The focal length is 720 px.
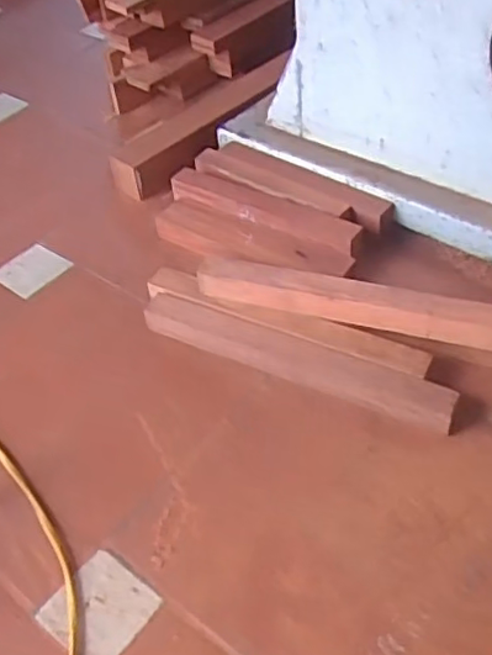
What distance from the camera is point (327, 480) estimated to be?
2.148 ft

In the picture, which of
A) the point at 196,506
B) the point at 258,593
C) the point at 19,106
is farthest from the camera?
the point at 19,106

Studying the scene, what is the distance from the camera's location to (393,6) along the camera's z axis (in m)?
0.751

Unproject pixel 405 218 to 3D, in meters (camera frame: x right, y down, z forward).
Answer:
(0.188, -0.128, 0.851)

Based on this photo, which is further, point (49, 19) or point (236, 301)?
point (49, 19)

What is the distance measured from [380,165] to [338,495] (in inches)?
17.06

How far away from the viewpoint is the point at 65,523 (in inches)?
25.55

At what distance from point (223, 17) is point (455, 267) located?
59.7cm

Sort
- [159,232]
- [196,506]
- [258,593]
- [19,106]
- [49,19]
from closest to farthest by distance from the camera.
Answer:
[258,593]
[196,506]
[159,232]
[19,106]
[49,19]

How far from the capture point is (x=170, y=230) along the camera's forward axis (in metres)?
0.909

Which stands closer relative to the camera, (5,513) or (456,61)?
(5,513)

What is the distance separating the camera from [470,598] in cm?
57.5

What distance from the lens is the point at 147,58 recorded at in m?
1.163

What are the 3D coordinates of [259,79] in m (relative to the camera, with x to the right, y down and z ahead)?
(0.020, -0.373, 1.076)

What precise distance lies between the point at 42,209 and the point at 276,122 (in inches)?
13.40

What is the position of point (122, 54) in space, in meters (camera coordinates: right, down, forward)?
(-0.201, -0.444, 1.163)

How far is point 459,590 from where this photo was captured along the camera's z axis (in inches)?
22.85

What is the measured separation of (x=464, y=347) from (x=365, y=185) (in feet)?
0.827

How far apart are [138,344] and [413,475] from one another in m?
0.323

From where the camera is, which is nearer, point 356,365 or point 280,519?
point 280,519

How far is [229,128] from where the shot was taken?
100.2 cm

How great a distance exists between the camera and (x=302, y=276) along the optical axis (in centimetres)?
74.8

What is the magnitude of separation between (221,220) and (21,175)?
0.353 metres
